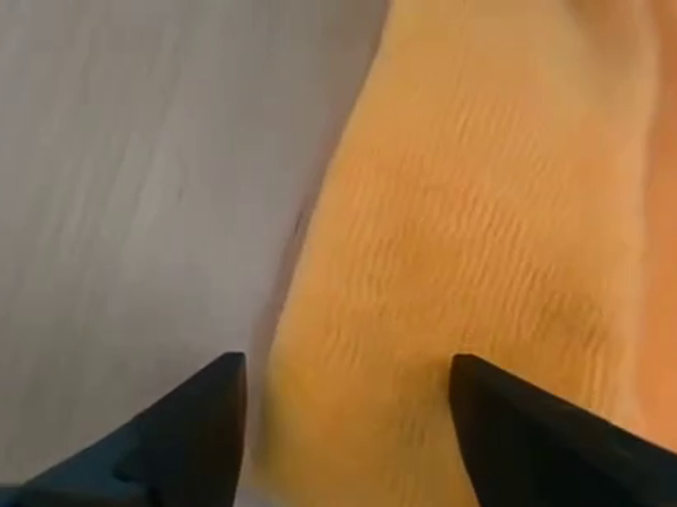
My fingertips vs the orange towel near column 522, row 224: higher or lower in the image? Lower.
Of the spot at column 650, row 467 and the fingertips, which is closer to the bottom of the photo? The spot at column 650, row 467.
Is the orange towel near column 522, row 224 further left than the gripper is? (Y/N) N.
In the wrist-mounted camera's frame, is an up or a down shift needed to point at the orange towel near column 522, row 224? up
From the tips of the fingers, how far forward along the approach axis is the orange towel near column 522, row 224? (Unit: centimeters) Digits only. 3.1
